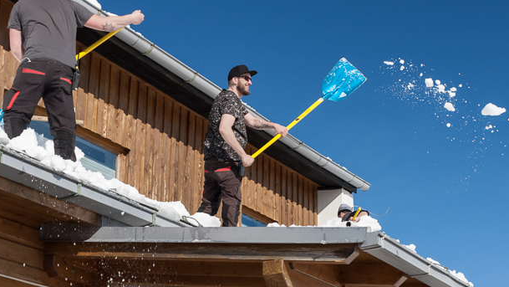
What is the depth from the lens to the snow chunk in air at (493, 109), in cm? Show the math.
Opposite edges: (481, 109), (506, 110)
Physical size across the line of sight ≈ 22.7 cm
Apparent size = √((506 − 481)² + (110 − 109)²) = 25 px
Focal length ≈ 730 px
Distance from the camera = focal length × physical size / apparent size = 730 × 22.7 / 25 = 662.8 cm
